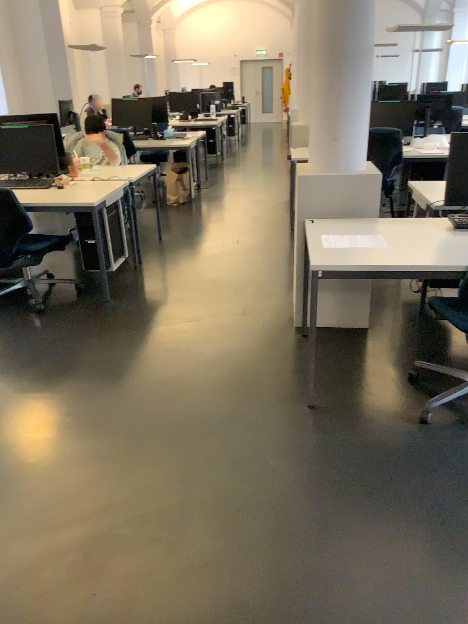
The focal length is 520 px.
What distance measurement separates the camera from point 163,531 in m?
1.85

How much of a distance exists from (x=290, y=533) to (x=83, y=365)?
1.62m

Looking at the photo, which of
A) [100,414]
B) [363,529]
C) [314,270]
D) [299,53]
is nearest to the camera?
[363,529]

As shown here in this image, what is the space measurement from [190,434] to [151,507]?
0.46m

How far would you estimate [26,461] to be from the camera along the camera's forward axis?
7.27ft

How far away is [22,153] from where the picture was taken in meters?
4.13

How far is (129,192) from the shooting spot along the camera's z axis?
455cm

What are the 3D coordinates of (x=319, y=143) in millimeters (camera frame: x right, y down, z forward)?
(500, -935, 3018)

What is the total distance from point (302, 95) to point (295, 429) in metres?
1.90

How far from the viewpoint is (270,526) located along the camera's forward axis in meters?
1.86

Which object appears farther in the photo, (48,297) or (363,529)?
(48,297)

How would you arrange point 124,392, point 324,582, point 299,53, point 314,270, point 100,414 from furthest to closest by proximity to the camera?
point 299,53 → point 124,392 → point 100,414 → point 314,270 → point 324,582

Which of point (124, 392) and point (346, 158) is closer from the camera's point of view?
point (124, 392)

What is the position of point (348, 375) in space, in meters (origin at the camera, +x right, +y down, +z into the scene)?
(0.62, 0.38, 2.80)

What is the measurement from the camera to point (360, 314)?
3408 mm

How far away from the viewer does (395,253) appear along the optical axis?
2.33 metres

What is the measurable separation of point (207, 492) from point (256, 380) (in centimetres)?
85

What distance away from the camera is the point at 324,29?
2777 millimetres

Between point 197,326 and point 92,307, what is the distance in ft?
2.85

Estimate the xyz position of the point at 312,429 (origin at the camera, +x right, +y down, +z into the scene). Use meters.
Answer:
(0.36, 0.56, 2.37)

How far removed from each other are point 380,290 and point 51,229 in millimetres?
2423

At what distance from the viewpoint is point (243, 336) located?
10.7ft

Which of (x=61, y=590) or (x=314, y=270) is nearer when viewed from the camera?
(x=61, y=590)
